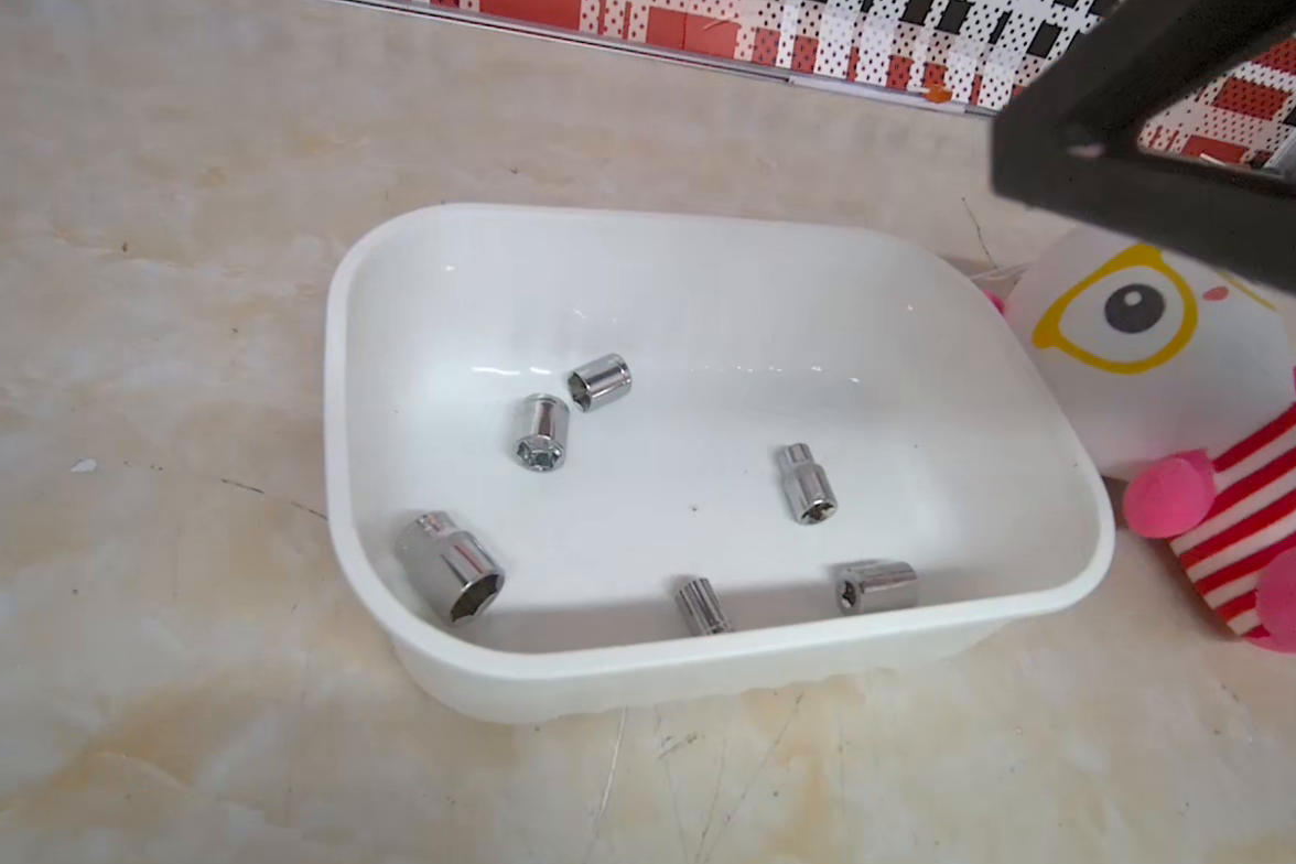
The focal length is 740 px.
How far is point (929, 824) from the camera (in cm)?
24.8
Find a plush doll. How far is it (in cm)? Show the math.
Location: (1155, 341)
Opposite edges: (1141, 534), (1287, 341)
Size in the image = √((1287 - 1141)² + (534 - 341)²) = 242 px
True size ≈ 9.3 cm
Distance from the camera = focal length · true size / size in the image = 740 · 9.3 / 242 = 28.4 cm
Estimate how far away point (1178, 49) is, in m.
0.120
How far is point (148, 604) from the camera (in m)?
0.226
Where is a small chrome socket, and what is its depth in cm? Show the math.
Location: (450, 567)
Opposite edges: (409, 523), (484, 608)
Size in the image = √((484 - 409)² + (608 - 523)²) = 113 px
True size ≈ 3.4 cm
Distance from the camera = focal length · true size / size in the image = 740 · 3.4 / 113 = 22.3 cm
